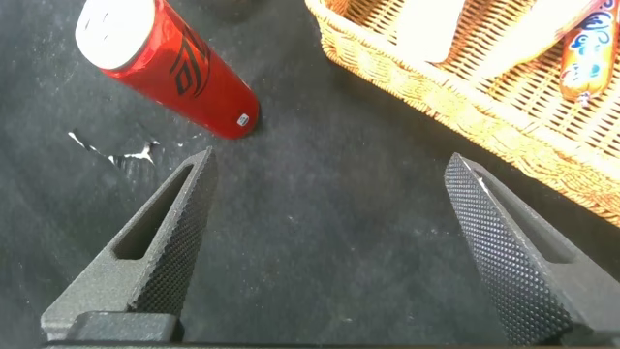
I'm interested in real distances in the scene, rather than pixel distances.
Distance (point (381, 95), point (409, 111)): 0.03 meters
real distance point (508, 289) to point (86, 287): 0.11 meters
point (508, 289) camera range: 0.09 meters
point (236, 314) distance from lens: 0.27 meters
